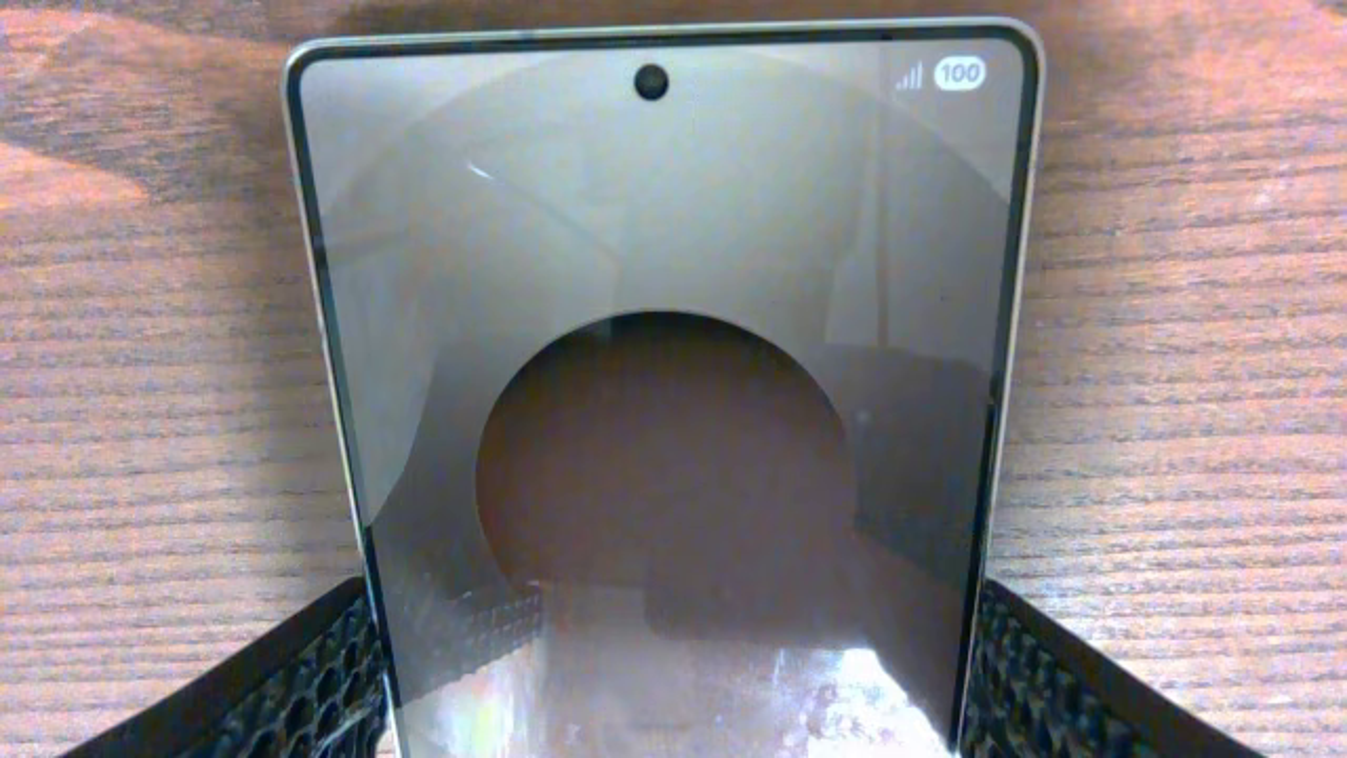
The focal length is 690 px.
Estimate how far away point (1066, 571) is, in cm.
9.6
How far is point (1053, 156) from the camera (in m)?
0.080
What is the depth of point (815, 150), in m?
0.069
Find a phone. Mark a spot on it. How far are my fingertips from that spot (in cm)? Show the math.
Where the fingertips would meet: at (672, 622), depth ≈ 9.5 cm
Phone: at (666, 228), depth ≈ 7.2 cm
Forward = object depth - fingertip depth = 7.2 - 9.5 = -2.3 cm
Right of the fingertips ≈ 0.0 cm
Down from the fingertips ≈ -5.0 cm
Straight-line distance = sqrt(forward^2 + right^2 + down^2) = sqrt((-2.3)^2 + 0.0^2 + (-5.0)^2) = 5.5 cm
